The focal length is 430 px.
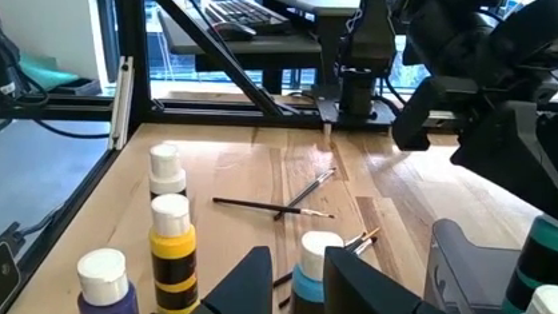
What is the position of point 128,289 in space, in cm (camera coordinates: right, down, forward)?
(-9.0, 7.9, 24.9)

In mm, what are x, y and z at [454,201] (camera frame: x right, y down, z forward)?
(217, 55, 539)

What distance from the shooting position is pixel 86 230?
433 mm

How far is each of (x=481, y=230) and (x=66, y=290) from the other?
0.43 metres

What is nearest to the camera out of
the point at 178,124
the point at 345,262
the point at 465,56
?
the point at 345,262

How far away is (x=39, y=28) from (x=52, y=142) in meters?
1.29

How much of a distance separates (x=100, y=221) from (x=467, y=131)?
365 millimetres

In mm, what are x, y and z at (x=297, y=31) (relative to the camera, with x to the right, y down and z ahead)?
(45, -318, 1125)

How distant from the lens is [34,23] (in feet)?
11.27

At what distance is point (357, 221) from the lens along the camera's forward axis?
0.48 metres

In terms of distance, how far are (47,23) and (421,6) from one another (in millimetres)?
3767

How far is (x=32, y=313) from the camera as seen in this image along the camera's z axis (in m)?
0.33

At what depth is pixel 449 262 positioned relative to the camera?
0.979 feet

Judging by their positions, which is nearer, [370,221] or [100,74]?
[370,221]

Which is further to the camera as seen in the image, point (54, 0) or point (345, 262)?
point (54, 0)

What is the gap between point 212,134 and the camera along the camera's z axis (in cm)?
68.6

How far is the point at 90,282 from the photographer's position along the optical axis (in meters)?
0.23

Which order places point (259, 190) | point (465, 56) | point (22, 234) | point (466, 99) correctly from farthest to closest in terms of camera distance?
point (259, 190) > point (22, 234) > point (465, 56) > point (466, 99)

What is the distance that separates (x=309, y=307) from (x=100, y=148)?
1.482ft

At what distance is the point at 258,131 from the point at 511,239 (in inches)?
15.54

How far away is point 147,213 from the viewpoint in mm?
471

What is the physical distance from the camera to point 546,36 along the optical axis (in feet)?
0.92
